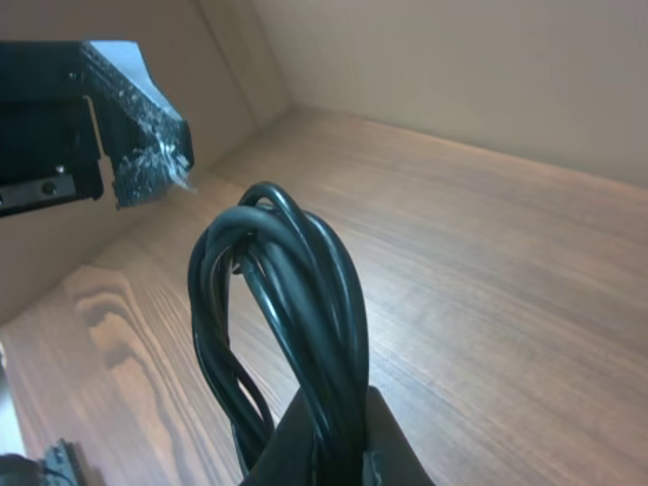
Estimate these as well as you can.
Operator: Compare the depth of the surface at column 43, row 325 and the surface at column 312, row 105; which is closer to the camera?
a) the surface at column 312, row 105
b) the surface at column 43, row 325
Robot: b) the surface at column 43, row 325
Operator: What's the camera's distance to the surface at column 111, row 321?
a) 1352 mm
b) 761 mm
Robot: b) 761 mm
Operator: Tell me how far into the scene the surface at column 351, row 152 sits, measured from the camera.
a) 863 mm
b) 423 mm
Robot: a) 863 mm
